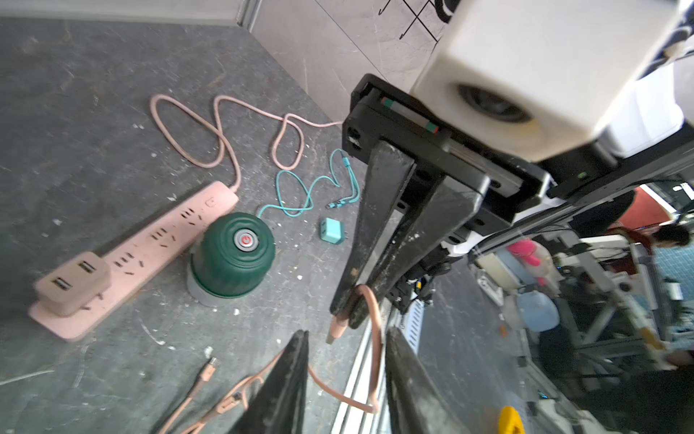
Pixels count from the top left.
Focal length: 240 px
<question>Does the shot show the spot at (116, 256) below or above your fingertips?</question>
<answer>Above.</answer>
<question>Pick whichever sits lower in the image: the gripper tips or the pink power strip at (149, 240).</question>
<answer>The gripper tips.</answer>
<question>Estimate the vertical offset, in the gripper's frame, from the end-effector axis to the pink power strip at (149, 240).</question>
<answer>7.6 centimeters down.</answer>
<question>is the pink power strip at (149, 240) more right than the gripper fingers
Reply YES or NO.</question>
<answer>NO.</answer>
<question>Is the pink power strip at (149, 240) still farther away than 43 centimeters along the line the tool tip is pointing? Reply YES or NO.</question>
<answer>NO.</answer>
